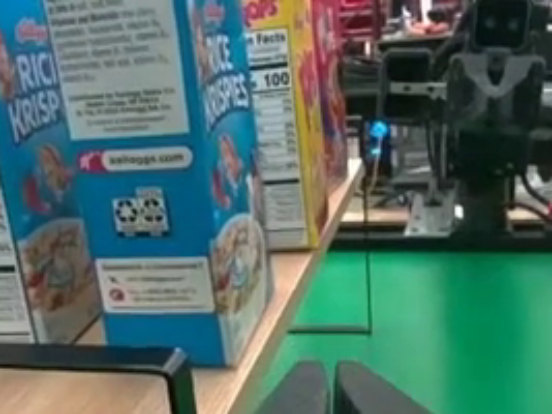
The blue boxes at pixel column 149, row 123 appears at a camera distance of 0.184 m.
The range from the camera to the spot at column 7, row 48 is 0.205 m.
Relative to the camera, the spot at column 319, row 212 sits at a depth of 0.333 m.
How much farther the spot at column 503, row 307 is than the spot at column 133, row 224 from the camera: 0.392 m.
The distance from the blue boxes at pixel column 149, row 123 to the spot at column 373, row 326 is 0.423 m.
